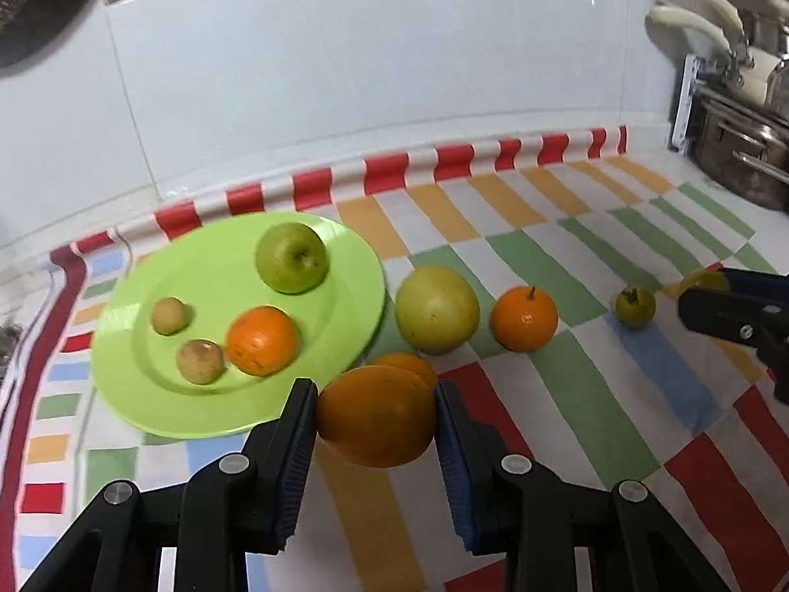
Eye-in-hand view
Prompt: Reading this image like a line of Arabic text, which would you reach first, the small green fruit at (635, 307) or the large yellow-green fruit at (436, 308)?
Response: The small green fruit

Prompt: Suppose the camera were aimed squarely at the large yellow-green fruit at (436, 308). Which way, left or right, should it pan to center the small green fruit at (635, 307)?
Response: Right

